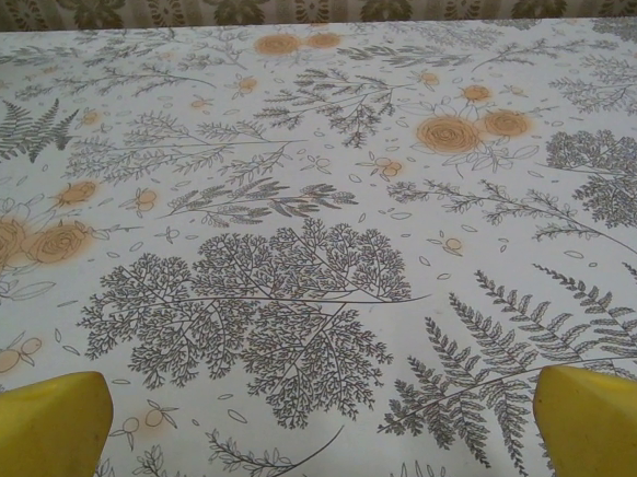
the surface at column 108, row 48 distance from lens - 0.38m
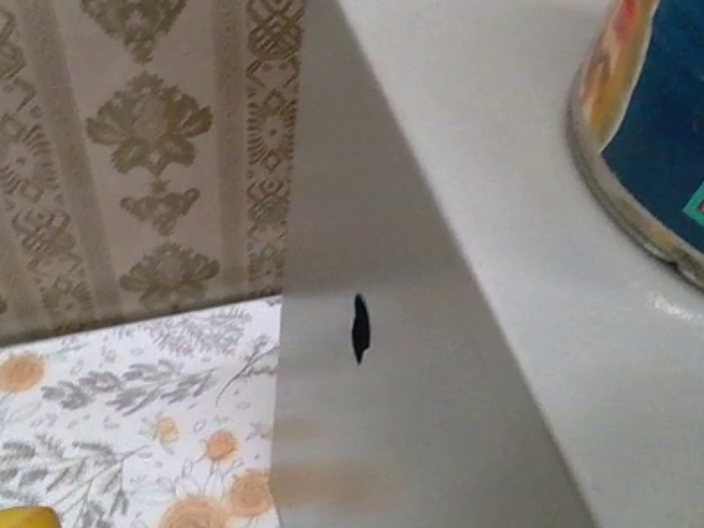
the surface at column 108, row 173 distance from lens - 0.42m
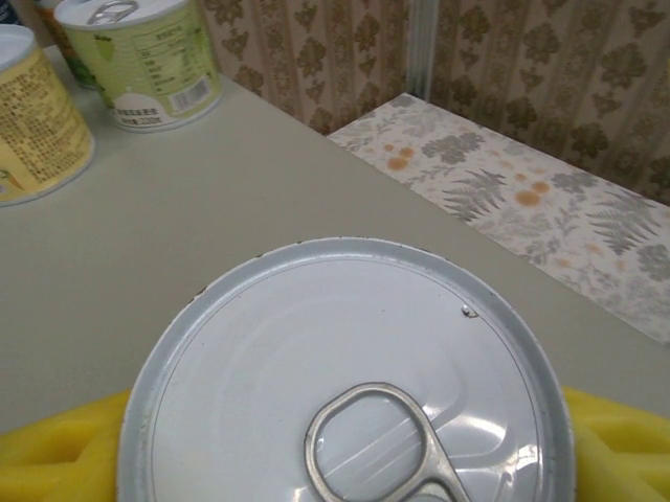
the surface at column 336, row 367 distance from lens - 0.07m
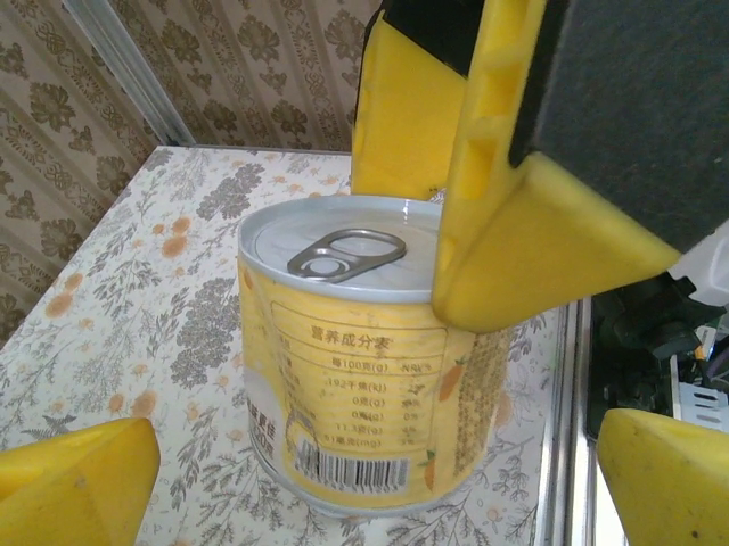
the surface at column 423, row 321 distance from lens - 0.09m
